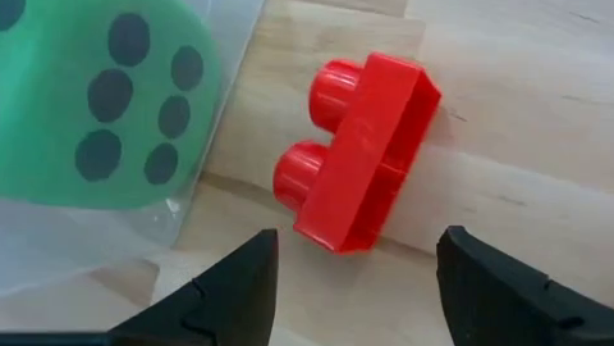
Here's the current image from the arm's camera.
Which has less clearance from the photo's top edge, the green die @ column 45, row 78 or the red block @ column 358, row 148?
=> the green die
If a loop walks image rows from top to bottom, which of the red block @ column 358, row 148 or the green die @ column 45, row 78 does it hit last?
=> the red block
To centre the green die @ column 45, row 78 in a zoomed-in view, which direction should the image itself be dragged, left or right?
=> right
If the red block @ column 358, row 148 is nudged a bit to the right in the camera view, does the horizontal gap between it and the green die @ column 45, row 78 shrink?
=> no
